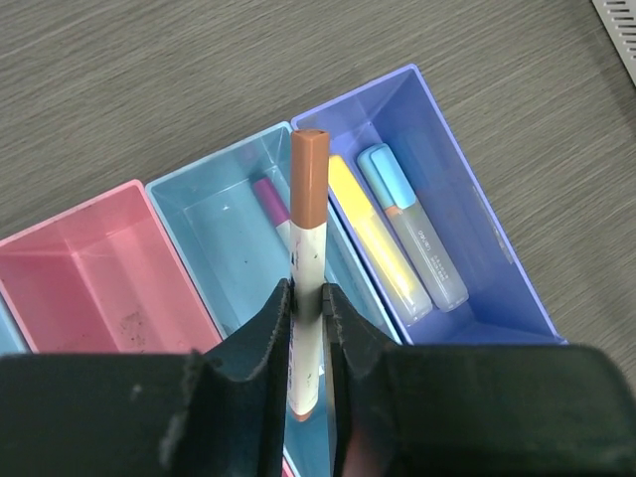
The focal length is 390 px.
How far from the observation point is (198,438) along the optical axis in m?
0.04

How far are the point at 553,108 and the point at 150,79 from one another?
0.29 metres

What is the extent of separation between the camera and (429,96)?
0.20 m

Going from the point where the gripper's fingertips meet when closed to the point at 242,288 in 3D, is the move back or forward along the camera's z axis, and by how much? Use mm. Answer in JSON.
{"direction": "forward", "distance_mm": 97}

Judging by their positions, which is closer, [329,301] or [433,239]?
[329,301]

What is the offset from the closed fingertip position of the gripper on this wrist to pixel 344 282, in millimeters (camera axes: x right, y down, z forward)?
(20, 9, 103)

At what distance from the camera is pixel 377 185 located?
247mm

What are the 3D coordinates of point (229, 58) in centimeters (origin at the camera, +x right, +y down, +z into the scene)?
(-6.0, -12.2, 25.8)

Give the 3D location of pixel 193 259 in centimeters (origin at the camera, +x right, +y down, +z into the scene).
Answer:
(-6.4, 1.0, 20.0)

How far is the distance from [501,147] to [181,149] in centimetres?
22.3

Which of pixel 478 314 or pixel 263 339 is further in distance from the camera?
pixel 478 314

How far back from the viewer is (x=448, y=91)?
0.28 meters

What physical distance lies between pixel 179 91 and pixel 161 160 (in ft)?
0.15

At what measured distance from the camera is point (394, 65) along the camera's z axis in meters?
0.27

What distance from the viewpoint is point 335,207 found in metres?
0.22

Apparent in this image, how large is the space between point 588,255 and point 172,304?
296 mm

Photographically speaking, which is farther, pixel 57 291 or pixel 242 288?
pixel 242 288

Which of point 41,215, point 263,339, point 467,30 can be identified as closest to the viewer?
point 263,339

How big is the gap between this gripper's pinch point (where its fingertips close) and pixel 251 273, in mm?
106

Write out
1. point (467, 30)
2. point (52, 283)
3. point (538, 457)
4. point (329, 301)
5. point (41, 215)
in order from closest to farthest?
point (538, 457) < point (329, 301) < point (52, 283) < point (41, 215) < point (467, 30)

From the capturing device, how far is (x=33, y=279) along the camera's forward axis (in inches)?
7.38

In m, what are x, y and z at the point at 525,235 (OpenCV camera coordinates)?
(0.149, -0.004, 0.280)

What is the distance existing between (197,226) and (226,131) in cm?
6.5

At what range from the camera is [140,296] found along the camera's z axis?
0.24 m

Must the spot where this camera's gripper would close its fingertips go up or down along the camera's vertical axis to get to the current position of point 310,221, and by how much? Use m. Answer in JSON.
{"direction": "up", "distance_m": 0.025}

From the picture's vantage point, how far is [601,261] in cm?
28.7

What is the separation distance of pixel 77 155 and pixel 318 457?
0.23 metres
